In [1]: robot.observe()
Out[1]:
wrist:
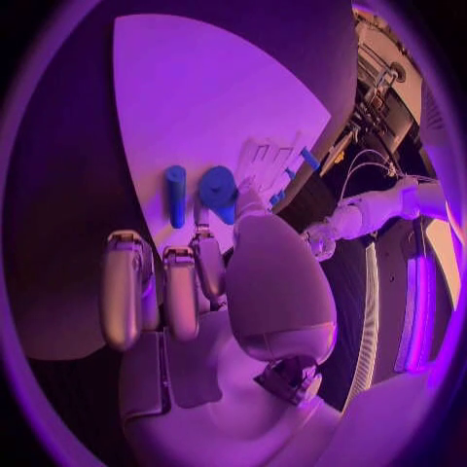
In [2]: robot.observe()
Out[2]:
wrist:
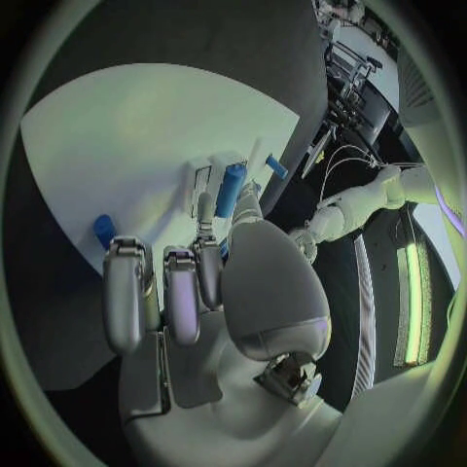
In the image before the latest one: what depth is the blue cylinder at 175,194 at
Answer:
3.5 inches.
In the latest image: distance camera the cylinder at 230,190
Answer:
5.7 inches.
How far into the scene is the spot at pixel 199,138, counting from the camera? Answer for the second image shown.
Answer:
4.1 inches.
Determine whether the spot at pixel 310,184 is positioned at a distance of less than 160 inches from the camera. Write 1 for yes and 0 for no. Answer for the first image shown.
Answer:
1
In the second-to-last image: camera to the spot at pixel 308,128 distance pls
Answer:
7.3 inches.
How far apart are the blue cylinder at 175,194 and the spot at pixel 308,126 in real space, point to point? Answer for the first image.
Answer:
9.3 inches.
